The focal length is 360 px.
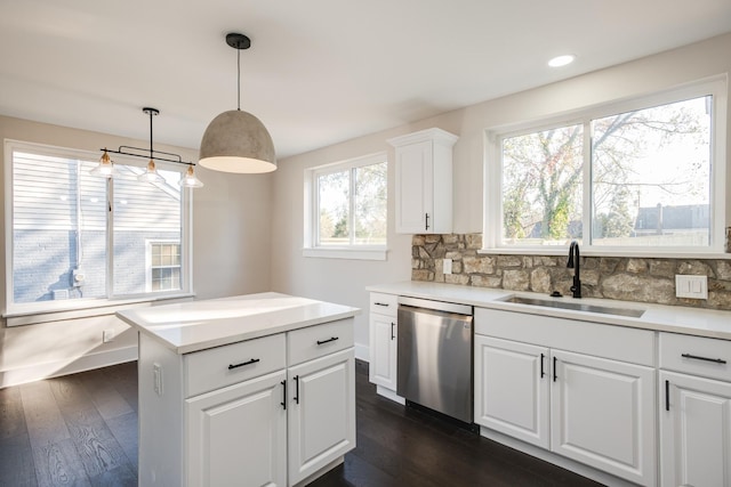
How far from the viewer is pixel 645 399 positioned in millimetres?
1764

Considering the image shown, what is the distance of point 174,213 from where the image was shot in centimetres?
430

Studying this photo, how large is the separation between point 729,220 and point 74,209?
5.20 m

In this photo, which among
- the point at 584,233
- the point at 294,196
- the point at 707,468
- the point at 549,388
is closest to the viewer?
the point at 707,468

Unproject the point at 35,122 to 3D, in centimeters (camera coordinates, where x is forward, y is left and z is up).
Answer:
(338, 308, 113)

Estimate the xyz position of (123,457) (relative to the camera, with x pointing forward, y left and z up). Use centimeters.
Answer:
(217, 144, -128)

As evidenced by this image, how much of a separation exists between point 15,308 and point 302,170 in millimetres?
3143

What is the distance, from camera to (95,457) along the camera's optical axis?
7.10ft

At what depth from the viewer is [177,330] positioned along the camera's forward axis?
1604 mm

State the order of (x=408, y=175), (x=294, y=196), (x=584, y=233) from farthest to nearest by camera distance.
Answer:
1. (x=294, y=196)
2. (x=408, y=175)
3. (x=584, y=233)

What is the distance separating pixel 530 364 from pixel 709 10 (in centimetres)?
203

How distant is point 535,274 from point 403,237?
125 centimetres

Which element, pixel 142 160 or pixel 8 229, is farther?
pixel 142 160

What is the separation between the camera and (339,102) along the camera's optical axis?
9.68 ft

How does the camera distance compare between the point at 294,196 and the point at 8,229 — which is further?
the point at 294,196

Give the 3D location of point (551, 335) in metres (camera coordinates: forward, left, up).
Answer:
(2.06, -1.05, -0.53)

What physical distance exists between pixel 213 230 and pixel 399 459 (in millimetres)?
3498

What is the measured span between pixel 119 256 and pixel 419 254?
126 inches

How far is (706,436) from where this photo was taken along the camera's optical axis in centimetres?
162

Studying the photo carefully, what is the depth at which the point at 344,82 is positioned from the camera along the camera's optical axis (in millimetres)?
2592

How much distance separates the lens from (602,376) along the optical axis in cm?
189

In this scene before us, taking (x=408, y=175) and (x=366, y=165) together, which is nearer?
(x=408, y=175)

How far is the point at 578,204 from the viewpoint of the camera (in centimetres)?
261
